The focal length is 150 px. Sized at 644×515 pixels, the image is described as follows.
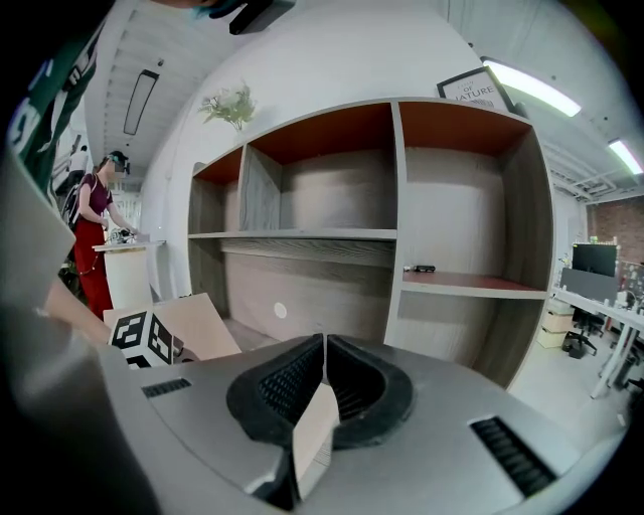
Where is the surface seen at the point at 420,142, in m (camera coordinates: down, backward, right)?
(-0.246, -0.245, 0.200)

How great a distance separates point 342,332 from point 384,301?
0.14m

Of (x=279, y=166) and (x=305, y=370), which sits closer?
(x=305, y=370)

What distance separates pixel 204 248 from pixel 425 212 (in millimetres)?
691

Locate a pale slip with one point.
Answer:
(313, 432)

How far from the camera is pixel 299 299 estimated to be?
0.41 meters

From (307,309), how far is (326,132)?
1.391 feet

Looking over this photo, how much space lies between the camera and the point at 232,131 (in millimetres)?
502

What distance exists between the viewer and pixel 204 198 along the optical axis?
18.12 inches

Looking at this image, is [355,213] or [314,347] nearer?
[314,347]

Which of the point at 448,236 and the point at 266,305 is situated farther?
the point at 266,305

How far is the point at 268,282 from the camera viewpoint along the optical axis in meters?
0.45

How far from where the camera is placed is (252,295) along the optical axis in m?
0.49

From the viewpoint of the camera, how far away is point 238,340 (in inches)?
16.84

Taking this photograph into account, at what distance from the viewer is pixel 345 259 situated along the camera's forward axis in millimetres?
335

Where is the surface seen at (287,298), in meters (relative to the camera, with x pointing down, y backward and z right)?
(0.114, -0.426, -0.110)

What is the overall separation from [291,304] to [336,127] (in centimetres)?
44.3

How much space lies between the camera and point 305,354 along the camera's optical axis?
8.0 centimetres
